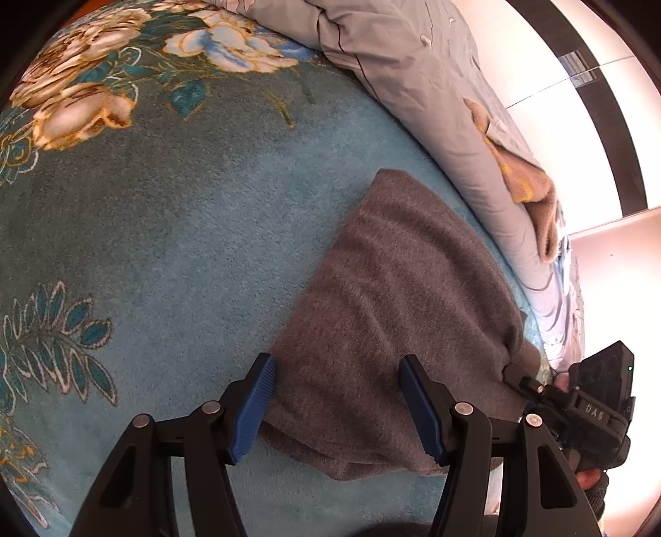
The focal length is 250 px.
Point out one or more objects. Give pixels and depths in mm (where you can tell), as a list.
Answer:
- teal floral blanket (174,231): 126 mm
- window (587,136)

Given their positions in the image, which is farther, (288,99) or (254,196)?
(288,99)

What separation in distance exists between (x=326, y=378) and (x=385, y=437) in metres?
0.04

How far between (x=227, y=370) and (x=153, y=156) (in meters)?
0.15

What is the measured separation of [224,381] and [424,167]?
30.1cm

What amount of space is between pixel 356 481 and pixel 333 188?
0.764 ft

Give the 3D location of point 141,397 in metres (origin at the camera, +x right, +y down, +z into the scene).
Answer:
(-0.104, 0.059, 0.098)

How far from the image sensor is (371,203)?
0.524 feet

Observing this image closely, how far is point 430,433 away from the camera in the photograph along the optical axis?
69mm

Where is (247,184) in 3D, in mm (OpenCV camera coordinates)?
(-60, -71, 156)

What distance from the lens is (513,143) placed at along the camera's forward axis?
0.34 metres

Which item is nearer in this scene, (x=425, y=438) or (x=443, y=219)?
(x=425, y=438)

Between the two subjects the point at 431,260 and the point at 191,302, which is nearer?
the point at 191,302

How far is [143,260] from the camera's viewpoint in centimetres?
11.4

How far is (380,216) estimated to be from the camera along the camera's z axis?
156mm

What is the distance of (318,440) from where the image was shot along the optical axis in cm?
11.3

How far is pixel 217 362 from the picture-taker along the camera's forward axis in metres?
0.13

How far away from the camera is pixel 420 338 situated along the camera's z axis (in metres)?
0.13
